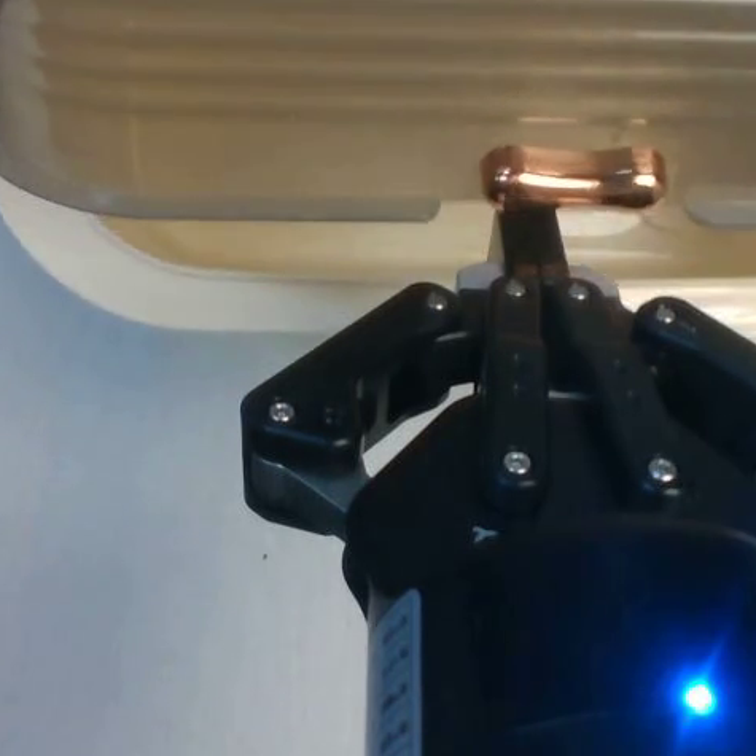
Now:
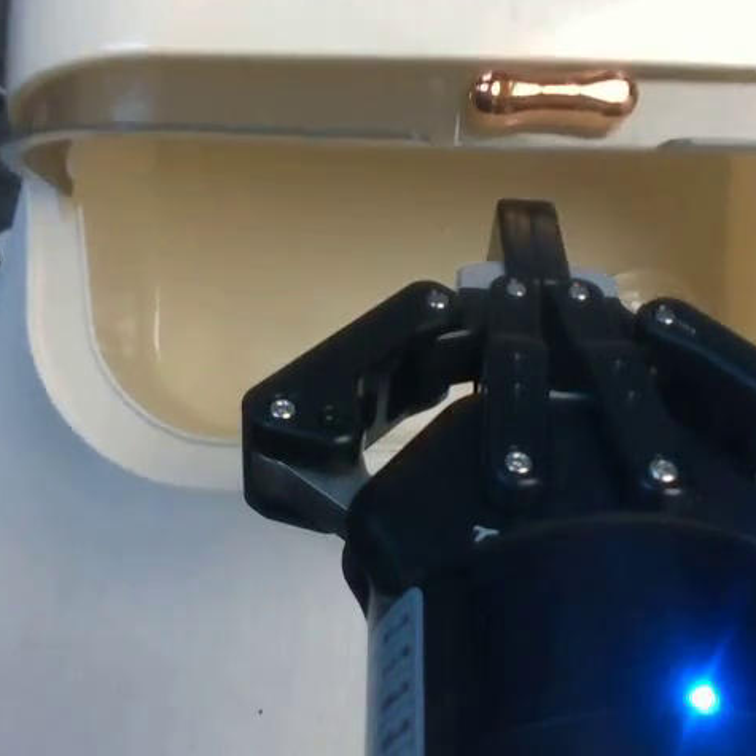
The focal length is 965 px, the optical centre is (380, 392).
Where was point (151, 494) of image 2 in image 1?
[146, 336]
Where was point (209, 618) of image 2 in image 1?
[212, 466]
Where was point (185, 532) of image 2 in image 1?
[184, 377]
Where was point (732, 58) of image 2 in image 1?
out of view
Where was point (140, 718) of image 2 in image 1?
[146, 564]
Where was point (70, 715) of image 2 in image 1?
[73, 560]
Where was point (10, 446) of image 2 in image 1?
out of view
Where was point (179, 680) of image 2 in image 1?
[183, 527]
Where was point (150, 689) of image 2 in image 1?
[154, 536]
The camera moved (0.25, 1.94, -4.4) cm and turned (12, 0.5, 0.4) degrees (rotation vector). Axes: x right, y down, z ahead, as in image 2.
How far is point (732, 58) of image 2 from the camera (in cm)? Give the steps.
Same point in image 1: out of view, so can't triangulate
Depth by eye ~ 25.9 cm
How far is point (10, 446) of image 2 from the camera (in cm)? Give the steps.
Same point in image 1: out of view, so can't triangulate
Depth by eye ~ 51.8 cm
